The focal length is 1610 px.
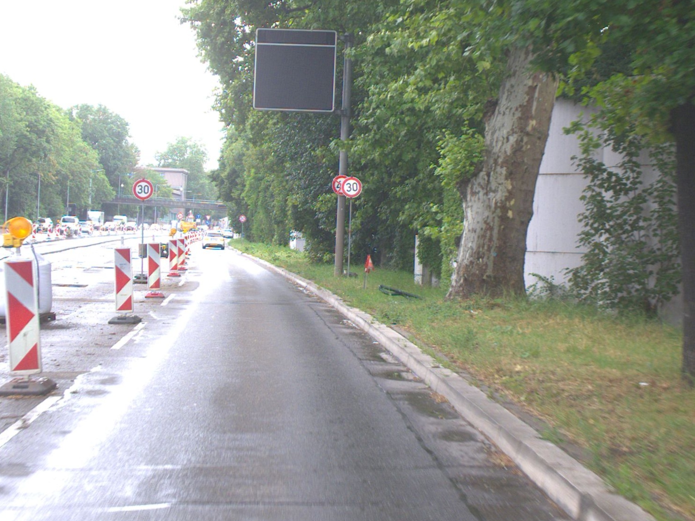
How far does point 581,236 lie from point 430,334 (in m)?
10.2

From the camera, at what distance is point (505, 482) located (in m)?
9.82

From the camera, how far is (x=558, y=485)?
30.6ft

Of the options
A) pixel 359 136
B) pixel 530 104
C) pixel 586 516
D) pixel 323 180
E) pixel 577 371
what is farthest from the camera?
pixel 323 180

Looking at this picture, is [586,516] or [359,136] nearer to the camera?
[586,516]

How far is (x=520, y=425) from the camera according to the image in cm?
1153

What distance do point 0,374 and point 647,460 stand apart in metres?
8.73

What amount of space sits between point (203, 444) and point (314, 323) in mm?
14721

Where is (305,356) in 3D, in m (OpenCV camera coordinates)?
(-0.50, 1.14, 19.34)

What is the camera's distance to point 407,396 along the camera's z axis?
1475 centimetres

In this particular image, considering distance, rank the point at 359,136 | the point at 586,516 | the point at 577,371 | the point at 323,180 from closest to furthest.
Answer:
the point at 586,516 → the point at 577,371 → the point at 359,136 → the point at 323,180

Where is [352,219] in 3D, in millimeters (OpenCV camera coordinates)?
(169, -1445, 56845)

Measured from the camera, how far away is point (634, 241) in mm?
26913

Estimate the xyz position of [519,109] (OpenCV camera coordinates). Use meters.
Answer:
(2.87, -2.50, 26.99)

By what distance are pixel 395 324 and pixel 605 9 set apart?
459 inches

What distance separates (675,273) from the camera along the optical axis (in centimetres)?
2626

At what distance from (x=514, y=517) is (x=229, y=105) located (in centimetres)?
6024

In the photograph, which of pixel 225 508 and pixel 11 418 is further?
pixel 11 418

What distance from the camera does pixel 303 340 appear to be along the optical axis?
21974 millimetres

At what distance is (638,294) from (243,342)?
7.36 m

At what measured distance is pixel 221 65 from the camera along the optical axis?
55.6 metres

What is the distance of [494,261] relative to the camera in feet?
88.3

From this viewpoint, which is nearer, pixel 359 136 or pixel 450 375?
pixel 450 375
